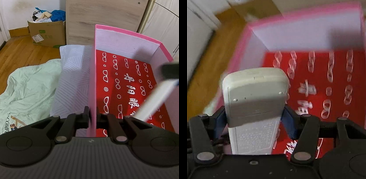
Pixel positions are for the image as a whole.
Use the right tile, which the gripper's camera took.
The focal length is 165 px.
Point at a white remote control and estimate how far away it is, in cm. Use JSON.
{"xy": [253, 95], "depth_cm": 11.2}
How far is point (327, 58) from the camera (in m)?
0.28
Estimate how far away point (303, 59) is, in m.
0.30
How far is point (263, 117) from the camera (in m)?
0.12
